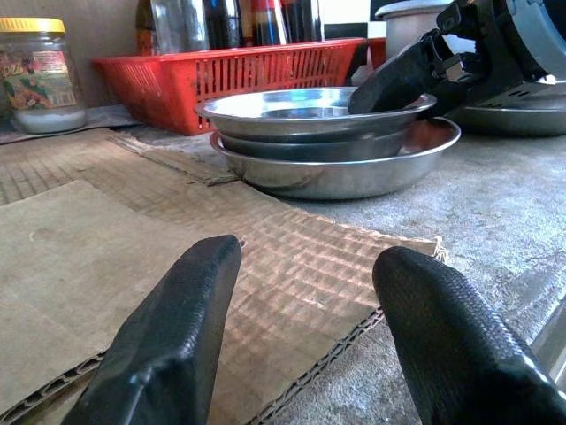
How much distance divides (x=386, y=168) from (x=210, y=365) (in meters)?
0.134

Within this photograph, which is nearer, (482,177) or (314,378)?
(314,378)

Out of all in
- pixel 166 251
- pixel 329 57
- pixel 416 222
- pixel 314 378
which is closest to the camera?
pixel 314 378

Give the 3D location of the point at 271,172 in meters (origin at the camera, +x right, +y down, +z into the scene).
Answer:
(-0.007, -0.022, 0.197)

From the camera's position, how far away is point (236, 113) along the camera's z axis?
0.913ft

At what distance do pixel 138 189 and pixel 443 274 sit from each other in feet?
0.666

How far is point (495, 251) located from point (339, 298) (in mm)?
82

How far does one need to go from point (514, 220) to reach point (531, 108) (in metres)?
0.159

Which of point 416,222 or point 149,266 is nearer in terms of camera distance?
point 149,266

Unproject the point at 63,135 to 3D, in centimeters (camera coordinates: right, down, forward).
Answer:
(-24.9, -8.7, 40.4)

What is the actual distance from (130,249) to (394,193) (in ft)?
0.484

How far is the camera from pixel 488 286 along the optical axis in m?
0.135

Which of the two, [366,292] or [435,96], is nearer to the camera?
[366,292]

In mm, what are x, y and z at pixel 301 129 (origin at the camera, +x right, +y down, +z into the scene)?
(9, -42, 184)

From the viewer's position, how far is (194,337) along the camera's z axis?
6.1cm

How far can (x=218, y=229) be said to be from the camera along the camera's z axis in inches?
6.85

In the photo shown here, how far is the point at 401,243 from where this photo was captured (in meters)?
0.144

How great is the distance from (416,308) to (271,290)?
0.060 meters

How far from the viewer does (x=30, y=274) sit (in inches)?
5.49

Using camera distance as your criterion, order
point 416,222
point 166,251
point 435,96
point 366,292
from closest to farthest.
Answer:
1. point 366,292
2. point 166,251
3. point 416,222
4. point 435,96

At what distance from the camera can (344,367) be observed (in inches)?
4.03

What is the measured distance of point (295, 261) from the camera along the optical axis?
14.5 cm

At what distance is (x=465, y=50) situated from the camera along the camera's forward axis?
203 millimetres
